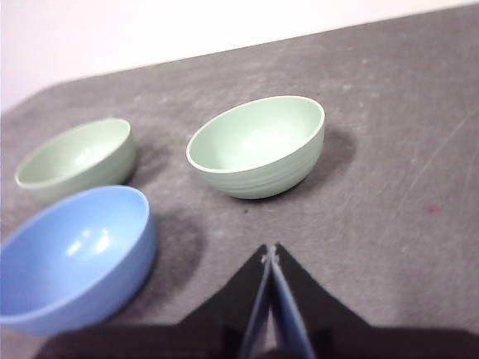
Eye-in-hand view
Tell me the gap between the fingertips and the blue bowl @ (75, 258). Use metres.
0.286 m
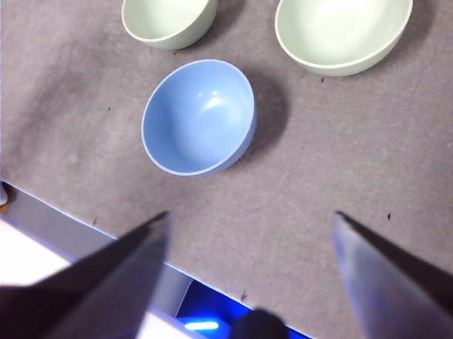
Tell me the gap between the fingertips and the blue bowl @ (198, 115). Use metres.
0.321 m
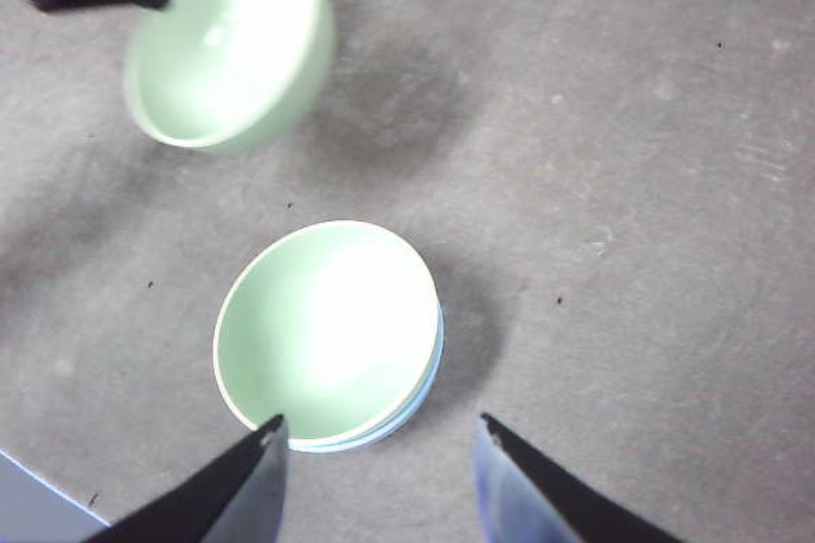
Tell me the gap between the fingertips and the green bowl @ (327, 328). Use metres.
0.280 m
